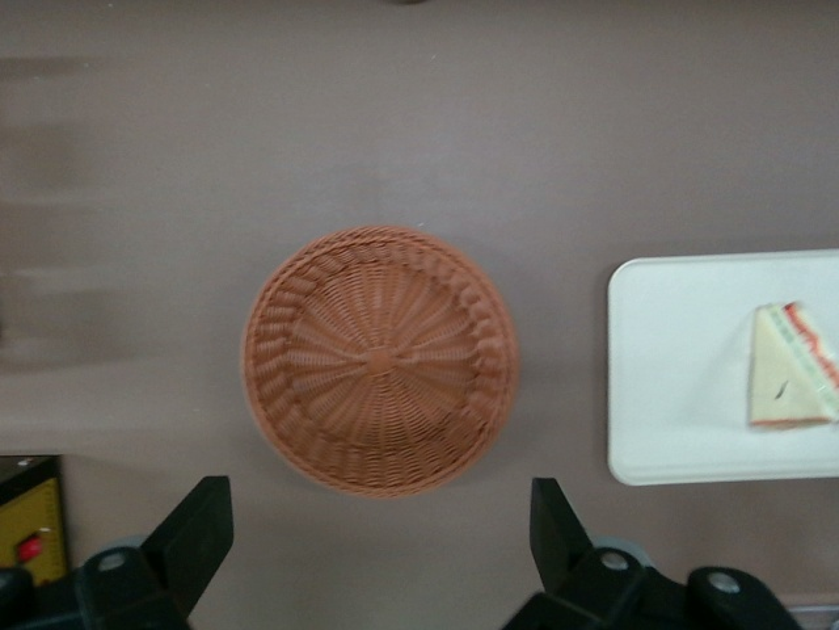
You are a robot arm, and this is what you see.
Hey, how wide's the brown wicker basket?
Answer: Edge to edge, the brown wicker basket spans 28.8 centimetres.
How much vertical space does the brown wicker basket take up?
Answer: As it sits, the brown wicker basket is 5.9 centimetres tall.
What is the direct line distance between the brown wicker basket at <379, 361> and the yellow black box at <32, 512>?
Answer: The brown wicker basket at <379, 361> and the yellow black box at <32, 512> are 41.9 centimetres apart.
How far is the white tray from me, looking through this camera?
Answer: Along the camera's viewing axis, the white tray is 58.4 centimetres out.
